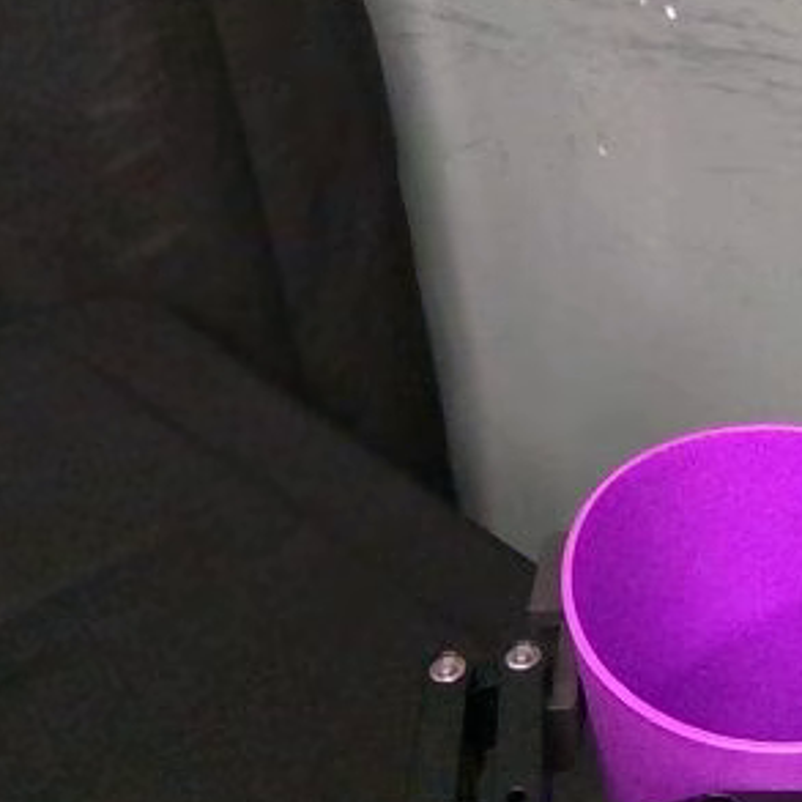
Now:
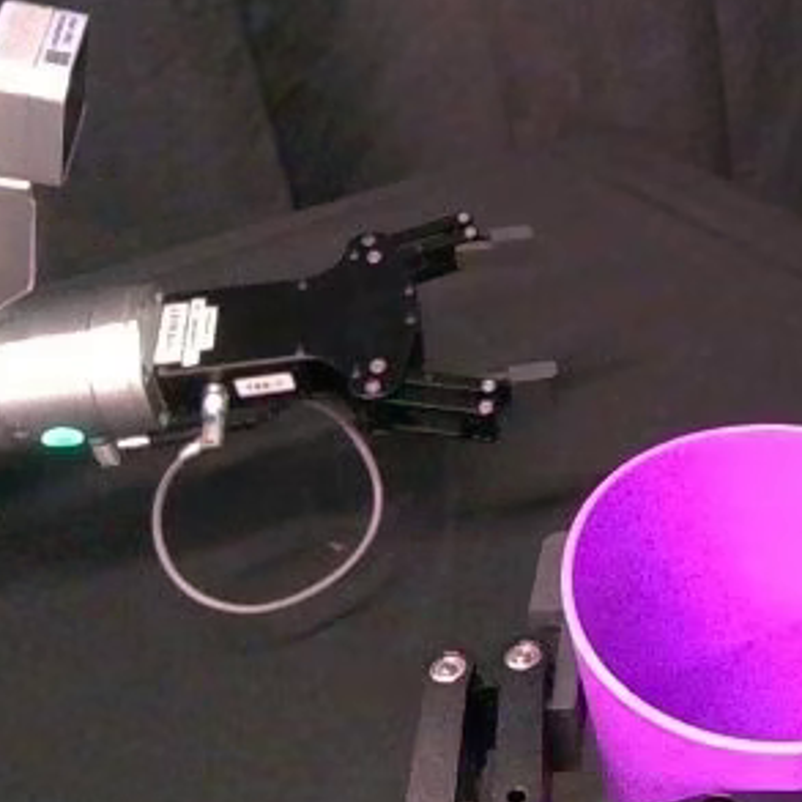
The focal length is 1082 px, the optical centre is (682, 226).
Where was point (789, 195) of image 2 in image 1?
[367, 350]
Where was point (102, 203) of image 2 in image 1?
out of view
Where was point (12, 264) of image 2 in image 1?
out of view
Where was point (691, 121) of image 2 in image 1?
[231, 281]
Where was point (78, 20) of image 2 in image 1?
out of view
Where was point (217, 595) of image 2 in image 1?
out of view
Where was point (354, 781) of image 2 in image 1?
out of view
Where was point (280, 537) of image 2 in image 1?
out of view
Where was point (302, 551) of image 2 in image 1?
out of view
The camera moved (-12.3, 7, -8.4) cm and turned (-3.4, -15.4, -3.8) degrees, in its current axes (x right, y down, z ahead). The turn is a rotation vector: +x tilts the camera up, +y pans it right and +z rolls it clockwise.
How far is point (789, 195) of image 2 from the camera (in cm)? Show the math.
In image 1: (367, 350)
Lens distortion: small
Corrected for the turn = (367, 350) rotated by (3.4, 15.4, 3.8) degrees = (662, 271)
Disparity in x = 662 - 789 = -127 px
Pixels from centre = 662 - 682 = -20 px
Depth = (focal length × move right - pixels from centre × move ahead) / disparity = (1082 × (-12.3) - (-20) × (-8.4)) / (-127) = (-13308.6 - 168) / (-127) = -13476.6 / (-127) = 106.1 cm
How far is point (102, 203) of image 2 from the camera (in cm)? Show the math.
In image 1: out of view, so can't triangulate
Depth by eye ≈ 78.2 cm
